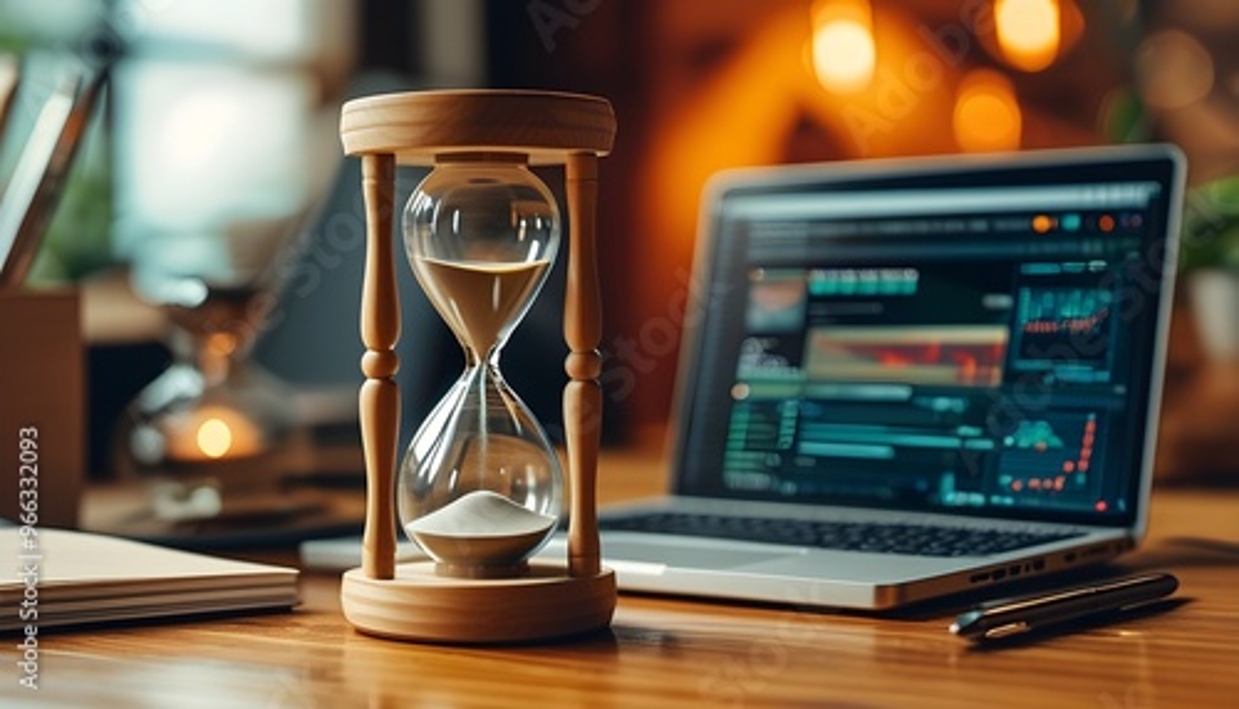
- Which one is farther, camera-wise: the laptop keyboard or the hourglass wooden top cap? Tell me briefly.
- The laptop keyboard, by depth.
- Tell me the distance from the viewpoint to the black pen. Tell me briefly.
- About 4.2 feet.
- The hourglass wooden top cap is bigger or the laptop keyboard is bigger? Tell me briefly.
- Looks like the laptop keyboard.
